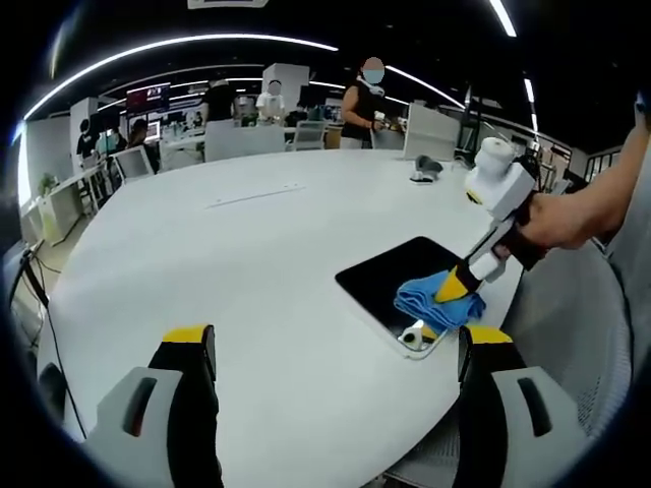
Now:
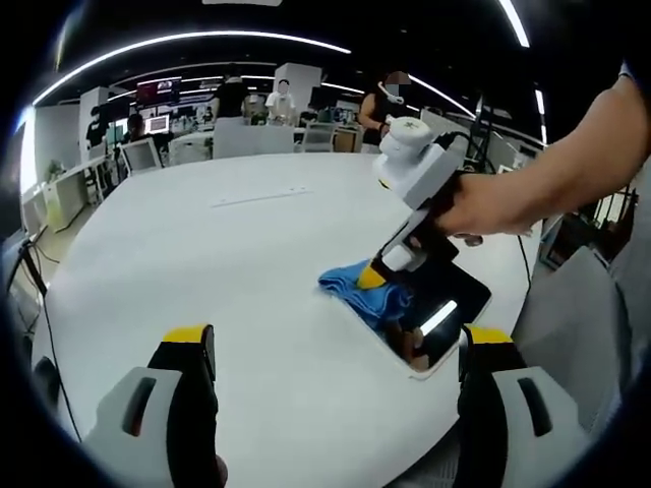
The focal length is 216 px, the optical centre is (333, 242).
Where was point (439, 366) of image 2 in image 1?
[436, 346]
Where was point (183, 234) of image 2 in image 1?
[181, 236]
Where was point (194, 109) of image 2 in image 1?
[184, 114]
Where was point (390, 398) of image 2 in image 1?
[389, 380]
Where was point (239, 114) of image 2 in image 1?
[229, 116]
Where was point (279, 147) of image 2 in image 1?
[270, 148]
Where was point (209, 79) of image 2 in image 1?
[197, 84]
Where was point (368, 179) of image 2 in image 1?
[360, 174]
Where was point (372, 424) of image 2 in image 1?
[374, 407]
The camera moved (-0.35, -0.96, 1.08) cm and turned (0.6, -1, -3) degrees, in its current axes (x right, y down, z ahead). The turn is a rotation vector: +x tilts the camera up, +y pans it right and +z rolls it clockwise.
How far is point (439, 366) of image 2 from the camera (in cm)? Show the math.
Same point in image 1: (436, 346)
Lens distortion: too large to triangulate
Estimated depth: about 20.1 cm
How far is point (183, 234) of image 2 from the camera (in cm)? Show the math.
Same point in image 1: (181, 236)
Lens distortion: too large to triangulate
Estimated depth: about 38.3 cm
